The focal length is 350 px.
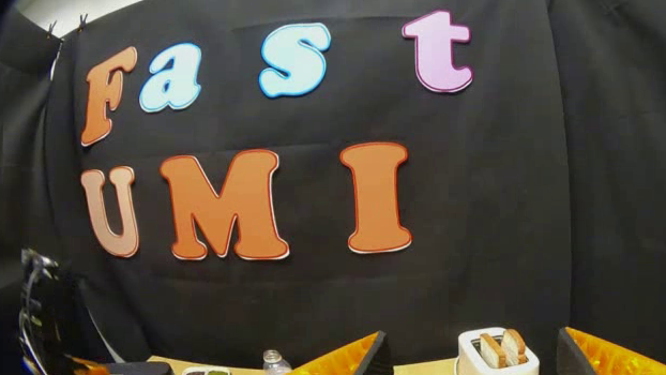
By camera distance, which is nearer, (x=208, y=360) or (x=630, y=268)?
(x=630, y=268)

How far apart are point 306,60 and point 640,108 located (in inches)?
33.52

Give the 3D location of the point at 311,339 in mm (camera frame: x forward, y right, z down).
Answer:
(868, -94, 457)

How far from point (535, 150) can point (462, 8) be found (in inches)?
20.56

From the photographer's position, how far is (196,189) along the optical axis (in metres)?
0.869

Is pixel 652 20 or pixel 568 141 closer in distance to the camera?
pixel 652 20

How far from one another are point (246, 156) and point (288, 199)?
161mm

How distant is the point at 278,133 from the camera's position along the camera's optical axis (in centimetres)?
85.1

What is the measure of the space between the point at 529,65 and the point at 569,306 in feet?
2.762

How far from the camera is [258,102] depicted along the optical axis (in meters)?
0.856

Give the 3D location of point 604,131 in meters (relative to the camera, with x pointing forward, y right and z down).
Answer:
(0.666, 0.674, -0.170)

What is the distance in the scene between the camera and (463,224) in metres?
0.829

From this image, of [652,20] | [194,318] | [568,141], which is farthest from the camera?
[194,318]

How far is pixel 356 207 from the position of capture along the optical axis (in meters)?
0.840

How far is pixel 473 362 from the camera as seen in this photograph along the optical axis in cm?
53.4

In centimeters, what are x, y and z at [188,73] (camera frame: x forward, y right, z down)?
(87.9, -44.3, -34.2)

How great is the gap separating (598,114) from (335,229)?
768 millimetres

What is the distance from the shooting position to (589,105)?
0.711m

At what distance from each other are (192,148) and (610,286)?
117.6 centimetres

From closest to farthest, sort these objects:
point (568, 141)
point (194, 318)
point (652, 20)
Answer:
point (652, 20) < point (568, 141) < point (194, 318)

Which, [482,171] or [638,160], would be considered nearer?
[638,160]

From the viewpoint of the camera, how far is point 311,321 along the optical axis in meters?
0.864

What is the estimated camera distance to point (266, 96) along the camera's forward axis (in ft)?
2.801
